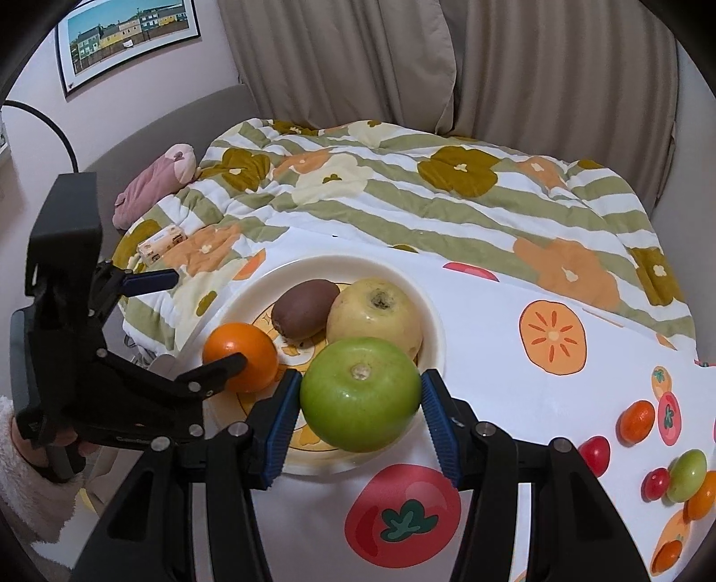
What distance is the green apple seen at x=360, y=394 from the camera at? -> approximately 9.8 cm
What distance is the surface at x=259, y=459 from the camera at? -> approximately 6.6 cm
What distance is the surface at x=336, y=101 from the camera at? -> approximately 107.3 cm
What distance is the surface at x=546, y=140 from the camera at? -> approximately 79.5 cm
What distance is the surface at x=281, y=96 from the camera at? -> approximately 111.1 cm
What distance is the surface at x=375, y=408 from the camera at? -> approximately 9.6 cm
